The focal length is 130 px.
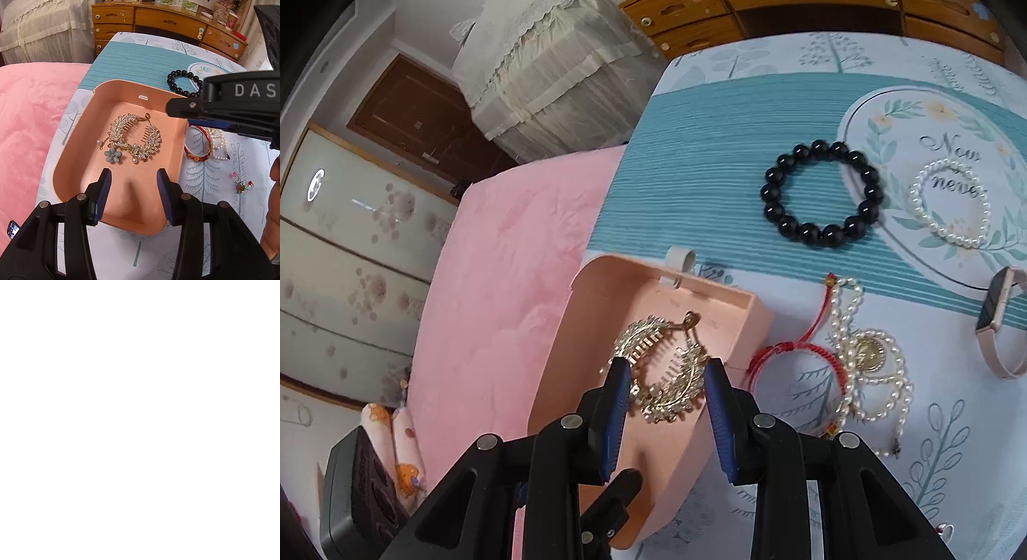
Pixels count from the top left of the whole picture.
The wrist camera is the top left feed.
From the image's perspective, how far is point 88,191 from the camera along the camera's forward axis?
0.263 ft

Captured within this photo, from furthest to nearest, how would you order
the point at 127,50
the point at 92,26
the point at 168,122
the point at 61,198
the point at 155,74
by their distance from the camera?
the point at 92,26 → the point at 127,50 → the point at 155,74 → the point at 168,122 → the point at 61,198

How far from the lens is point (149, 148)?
18.5cm

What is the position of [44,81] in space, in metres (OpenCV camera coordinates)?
(-0.395, -0.242, 0.405)

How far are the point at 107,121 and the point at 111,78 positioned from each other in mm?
110

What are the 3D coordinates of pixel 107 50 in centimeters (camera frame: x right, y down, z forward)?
(-9.0, -24.8, 30.0)

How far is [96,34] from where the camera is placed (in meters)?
0.80

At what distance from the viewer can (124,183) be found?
0.17m

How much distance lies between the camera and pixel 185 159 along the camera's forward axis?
0.624 ft

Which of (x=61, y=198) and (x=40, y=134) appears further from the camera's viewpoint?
(x=40, y=134)

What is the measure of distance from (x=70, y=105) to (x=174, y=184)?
216 millimetres

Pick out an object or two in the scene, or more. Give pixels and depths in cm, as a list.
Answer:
- gold comb (135,137): 19.3 cm
- pink box (69,150): 14.3 cm

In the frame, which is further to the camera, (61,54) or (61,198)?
(61,54)

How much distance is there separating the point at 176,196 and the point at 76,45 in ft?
4.07

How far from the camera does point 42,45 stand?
77.2 cm

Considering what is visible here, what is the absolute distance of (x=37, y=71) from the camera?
435 millimetres

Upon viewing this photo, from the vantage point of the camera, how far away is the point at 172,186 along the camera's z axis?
9.0 cm

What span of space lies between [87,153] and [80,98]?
0.374 ft
